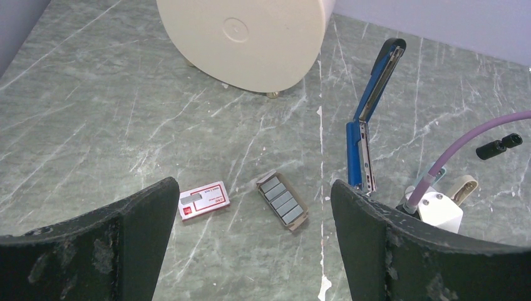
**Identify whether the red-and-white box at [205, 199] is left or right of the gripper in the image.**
left

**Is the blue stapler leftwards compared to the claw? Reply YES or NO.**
NO

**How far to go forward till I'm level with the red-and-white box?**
10.5 cm

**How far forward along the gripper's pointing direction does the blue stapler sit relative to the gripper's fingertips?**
30.0 cm

